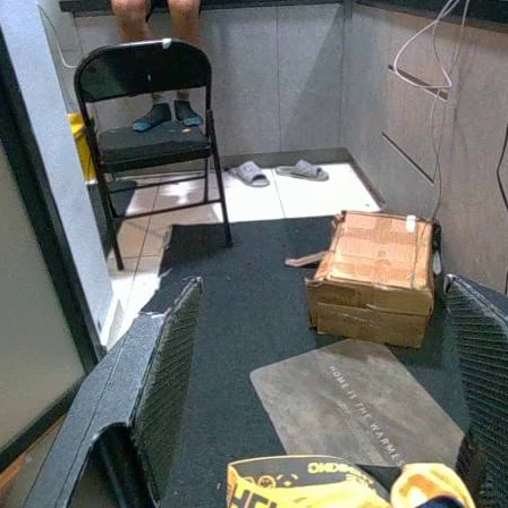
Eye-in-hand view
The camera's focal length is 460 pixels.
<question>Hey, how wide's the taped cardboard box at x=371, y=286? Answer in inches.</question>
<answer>10.4 inches.</answer>
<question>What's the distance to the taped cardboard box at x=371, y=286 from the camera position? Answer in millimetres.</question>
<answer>1059 millimetres.</answer>
